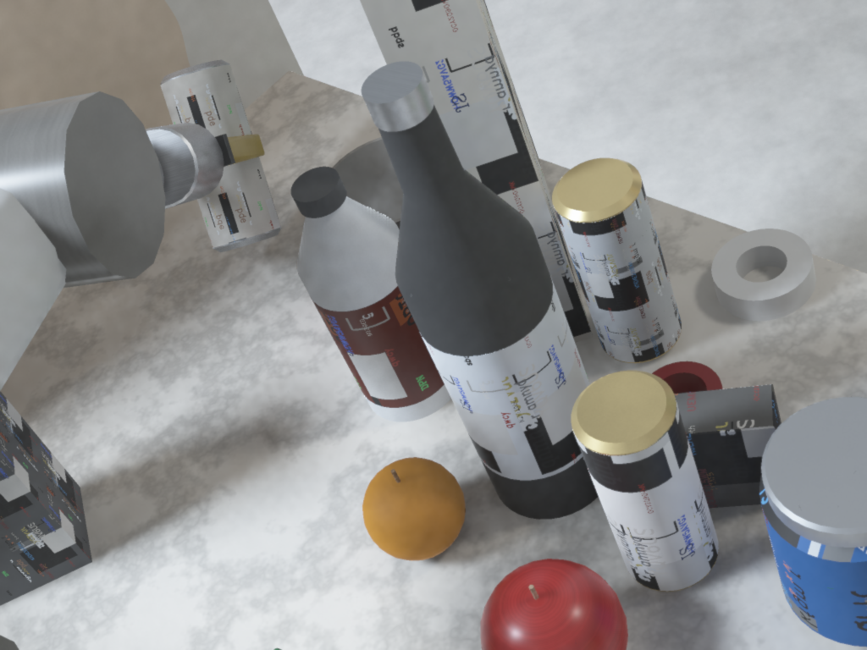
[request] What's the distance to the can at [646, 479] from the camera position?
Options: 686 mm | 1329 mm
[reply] 686 mm
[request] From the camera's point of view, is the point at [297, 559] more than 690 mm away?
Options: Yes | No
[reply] Yes
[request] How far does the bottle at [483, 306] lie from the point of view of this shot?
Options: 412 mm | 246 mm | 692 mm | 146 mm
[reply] 692 mm
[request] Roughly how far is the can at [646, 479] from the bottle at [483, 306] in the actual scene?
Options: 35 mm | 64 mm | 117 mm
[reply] 117 mm
